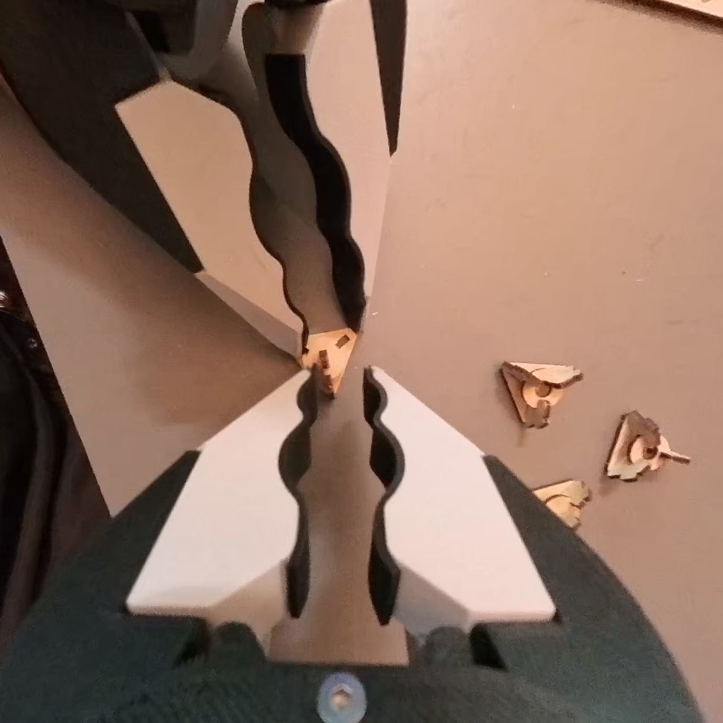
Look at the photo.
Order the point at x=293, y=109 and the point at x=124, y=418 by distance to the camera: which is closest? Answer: point at x=293, y=109
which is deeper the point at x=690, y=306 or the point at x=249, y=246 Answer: point at x=690, y=306
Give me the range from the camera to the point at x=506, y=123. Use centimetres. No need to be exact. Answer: 18
